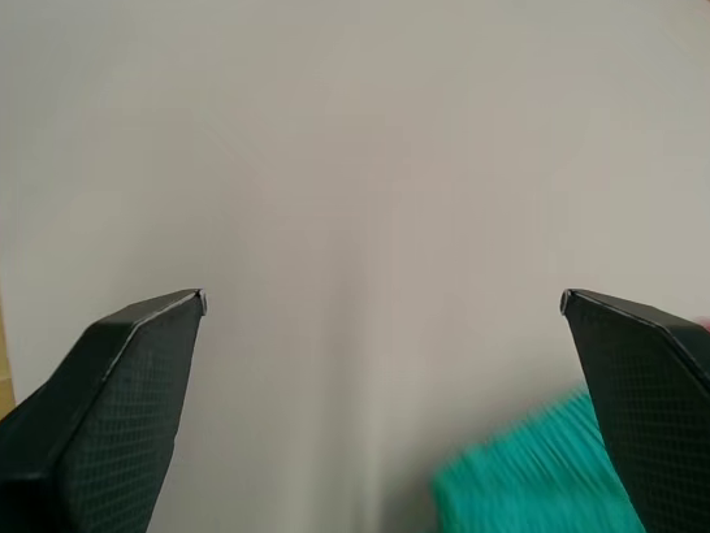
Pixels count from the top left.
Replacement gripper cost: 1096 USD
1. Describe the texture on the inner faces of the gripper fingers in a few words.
A fine grid of small ridges
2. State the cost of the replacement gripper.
The replacement gripper costs 1096 USD.
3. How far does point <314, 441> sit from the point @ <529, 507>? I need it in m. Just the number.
0.070
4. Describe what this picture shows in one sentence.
Two black gripper fingers reach in over a plain pale surface, with a blurry teal, ribbed-looking item at the lower right.
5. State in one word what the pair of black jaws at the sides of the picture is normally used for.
Gripping
